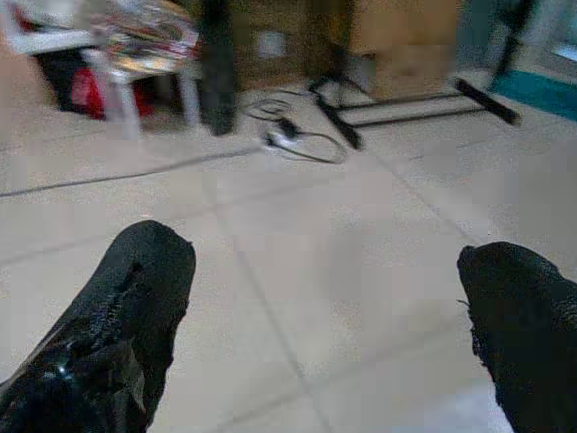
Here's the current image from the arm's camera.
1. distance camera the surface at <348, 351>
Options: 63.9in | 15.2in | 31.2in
31.2in
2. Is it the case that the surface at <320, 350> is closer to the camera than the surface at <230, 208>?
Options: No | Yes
Yes
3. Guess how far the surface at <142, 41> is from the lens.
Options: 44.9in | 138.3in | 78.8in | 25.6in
44.9in
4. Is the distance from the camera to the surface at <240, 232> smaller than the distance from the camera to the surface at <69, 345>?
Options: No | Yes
No
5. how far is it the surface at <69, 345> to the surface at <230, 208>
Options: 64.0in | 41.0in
41.0in
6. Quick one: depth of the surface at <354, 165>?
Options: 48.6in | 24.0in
48.6in
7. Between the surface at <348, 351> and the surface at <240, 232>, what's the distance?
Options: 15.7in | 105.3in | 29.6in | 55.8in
15.7in
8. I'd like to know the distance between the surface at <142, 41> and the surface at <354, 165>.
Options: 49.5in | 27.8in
27.8in
